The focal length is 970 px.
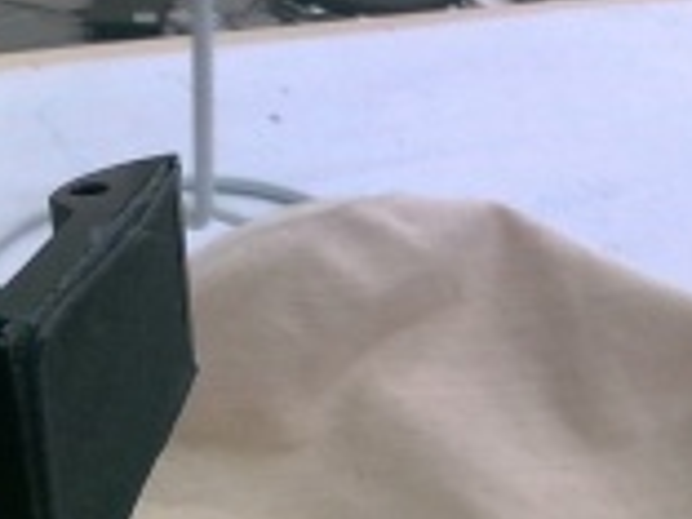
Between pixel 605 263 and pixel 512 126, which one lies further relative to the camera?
pixel 512 126

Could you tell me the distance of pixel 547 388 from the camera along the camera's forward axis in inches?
8.27

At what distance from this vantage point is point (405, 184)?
0.389 metres

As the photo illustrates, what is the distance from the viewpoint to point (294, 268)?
0.622 ft

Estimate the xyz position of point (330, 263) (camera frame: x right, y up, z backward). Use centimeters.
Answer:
(-0.3, -0.1, -19.5)

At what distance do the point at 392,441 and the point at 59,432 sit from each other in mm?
135

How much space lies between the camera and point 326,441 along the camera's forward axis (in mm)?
203

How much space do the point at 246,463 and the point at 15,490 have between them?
125 mm

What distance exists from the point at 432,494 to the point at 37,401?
140mm

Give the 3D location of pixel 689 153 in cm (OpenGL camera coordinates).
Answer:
(16.0, 4.9, -43.3)

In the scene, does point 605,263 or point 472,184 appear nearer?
point 605,263

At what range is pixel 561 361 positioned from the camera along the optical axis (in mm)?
211

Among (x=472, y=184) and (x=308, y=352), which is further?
(x=472, y=184)

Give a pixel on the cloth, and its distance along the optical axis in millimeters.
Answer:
(516, 459), 204 millimeters

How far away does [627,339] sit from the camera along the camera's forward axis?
0.677ft

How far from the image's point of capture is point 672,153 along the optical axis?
0.432 metres

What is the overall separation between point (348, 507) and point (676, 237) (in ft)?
0.707

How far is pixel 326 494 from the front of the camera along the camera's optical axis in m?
0.202
